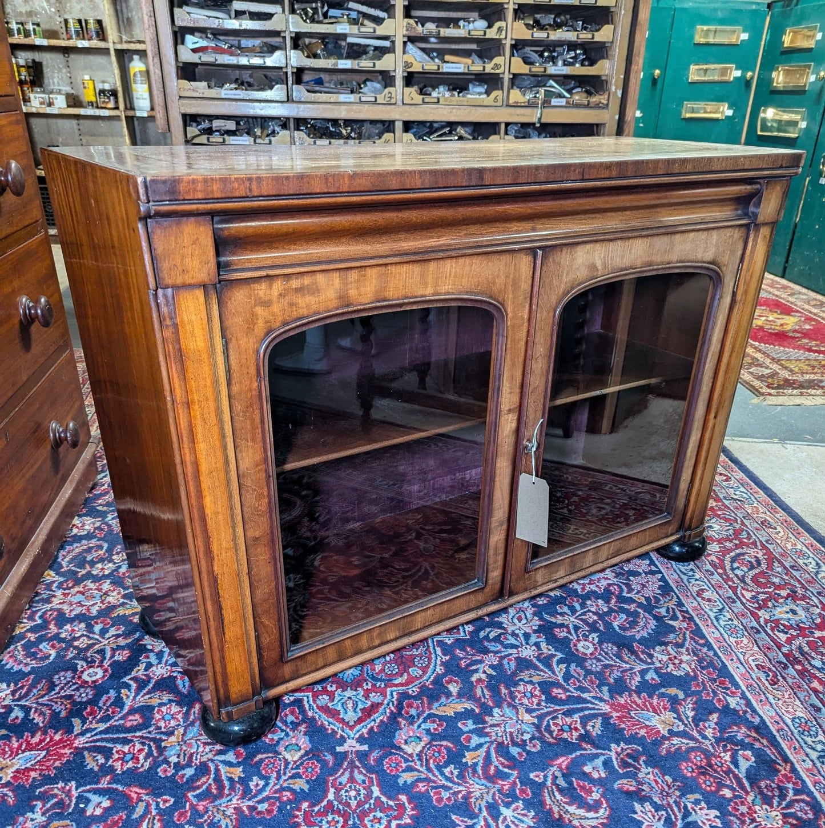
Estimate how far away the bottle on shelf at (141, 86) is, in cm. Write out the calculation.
Endpoints: (135, 54), (142, 110)
Actual size ≈ 31.6 cm
Size in the image = √((142 - 135)² + (110 - 54)²) = 56 px
Focal length ≈ 650 px
Distance = focal length × actual size / size in the image = 650 × 31.6 / 56 = 366.8 cm
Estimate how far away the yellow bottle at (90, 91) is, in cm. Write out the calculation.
Endpoints: (87, 75), (91, 108)
Actual size ≈ 18.8 cm
Size in the image = √((91 - 87)² + (108 - 75)²) = 33 px
Distance = focal length × actual size / size in the image = 650 × 18.8 / 33 = 370.3 cm
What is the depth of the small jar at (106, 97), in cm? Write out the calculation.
Endpoints: (108, 82), (108, 109)
Actual size ≈ 15.0 cm
Size in the image = 109 - 82 = 27 px
Distance = focal length × actual size / size in the image = 650 × 15.0 / 27 = 361.1 cm
